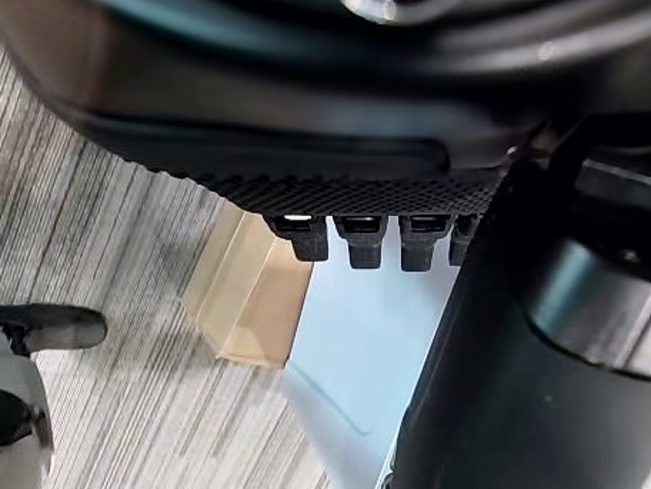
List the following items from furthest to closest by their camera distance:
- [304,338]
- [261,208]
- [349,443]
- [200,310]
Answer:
[200,310] > [304,338] > [349,443] > [261,208]

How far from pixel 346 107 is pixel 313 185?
0.108 ft

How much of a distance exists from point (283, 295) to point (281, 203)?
52.1 cm

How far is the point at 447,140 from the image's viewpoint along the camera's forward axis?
0.05 m

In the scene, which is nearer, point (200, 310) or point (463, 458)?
point (463, 458)

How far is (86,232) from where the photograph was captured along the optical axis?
659 millimetres

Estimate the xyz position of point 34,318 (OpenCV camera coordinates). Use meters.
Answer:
(-0.381, 0.102, 0.637)

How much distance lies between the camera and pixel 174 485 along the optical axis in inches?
34.09

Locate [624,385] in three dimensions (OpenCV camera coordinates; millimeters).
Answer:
(36, 17, 46)

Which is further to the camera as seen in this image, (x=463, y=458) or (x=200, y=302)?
(x=200, y=302)

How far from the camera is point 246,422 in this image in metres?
0.90

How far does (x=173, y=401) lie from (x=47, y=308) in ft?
0.86

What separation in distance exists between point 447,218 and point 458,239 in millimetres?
27

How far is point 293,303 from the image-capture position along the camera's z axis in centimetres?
62.1

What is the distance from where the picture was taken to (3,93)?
57.8cm

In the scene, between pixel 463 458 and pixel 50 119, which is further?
pixel 50 119

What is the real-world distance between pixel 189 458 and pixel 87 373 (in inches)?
10.87

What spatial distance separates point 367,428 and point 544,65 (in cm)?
38.6

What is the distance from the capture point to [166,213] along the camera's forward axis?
69.5 centimetres

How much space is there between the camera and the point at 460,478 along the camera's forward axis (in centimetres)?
6.0

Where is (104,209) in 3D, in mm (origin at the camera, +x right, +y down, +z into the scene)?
(-294, -42, 658)

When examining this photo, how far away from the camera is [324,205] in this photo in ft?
0.32

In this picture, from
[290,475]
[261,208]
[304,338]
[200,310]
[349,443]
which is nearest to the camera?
[261,208]
